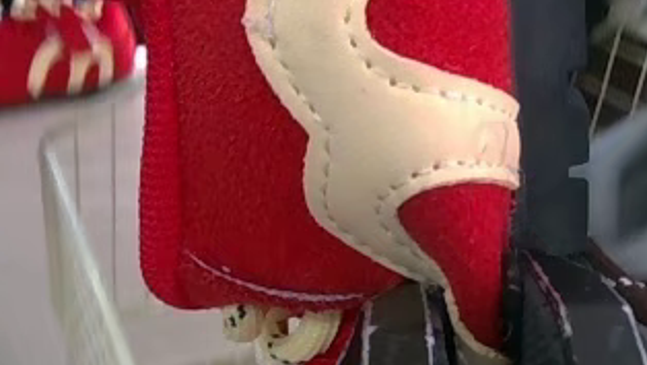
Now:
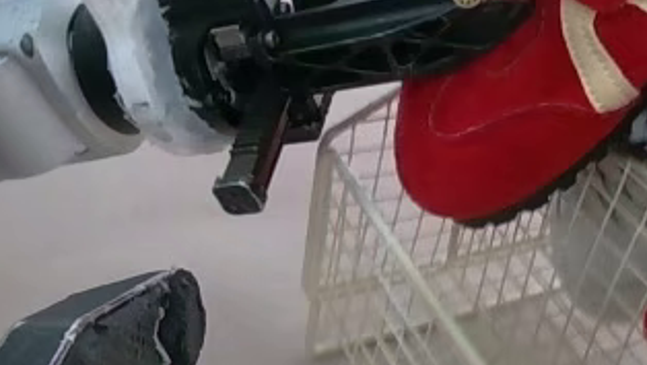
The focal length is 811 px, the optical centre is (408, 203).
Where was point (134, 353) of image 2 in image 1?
on the gripper
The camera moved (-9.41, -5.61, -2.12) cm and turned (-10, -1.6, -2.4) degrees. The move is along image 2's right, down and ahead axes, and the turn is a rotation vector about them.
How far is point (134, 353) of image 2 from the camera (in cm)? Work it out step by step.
In image 1: it moves with the camera, so can't triangulate
Depth: about 8.7 cm
